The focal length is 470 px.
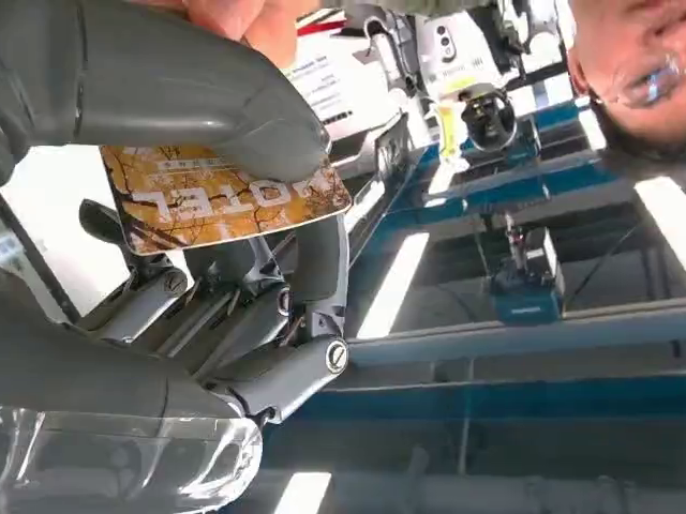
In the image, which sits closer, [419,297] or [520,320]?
[520,320]

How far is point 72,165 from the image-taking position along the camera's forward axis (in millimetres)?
2831

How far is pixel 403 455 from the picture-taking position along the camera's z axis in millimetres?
2106

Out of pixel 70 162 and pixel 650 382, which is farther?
pixel 70 162

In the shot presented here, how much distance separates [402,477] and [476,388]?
1.641ft

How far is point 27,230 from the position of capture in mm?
3024

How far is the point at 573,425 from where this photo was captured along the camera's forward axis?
1967 millimetres

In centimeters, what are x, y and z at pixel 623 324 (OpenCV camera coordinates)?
(117.7, 28.8, 202.0)

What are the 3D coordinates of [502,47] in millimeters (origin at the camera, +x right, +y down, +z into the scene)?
(539, -714, 1613)

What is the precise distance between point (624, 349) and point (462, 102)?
1.284 meters

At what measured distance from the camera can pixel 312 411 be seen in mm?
2412

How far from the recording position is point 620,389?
1.856m

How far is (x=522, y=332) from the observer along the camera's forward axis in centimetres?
219.5

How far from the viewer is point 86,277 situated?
122.79 inches

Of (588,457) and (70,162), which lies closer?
(588,457)

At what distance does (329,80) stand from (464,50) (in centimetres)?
445.0

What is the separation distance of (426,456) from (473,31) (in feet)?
5.524

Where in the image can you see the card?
(222,197)
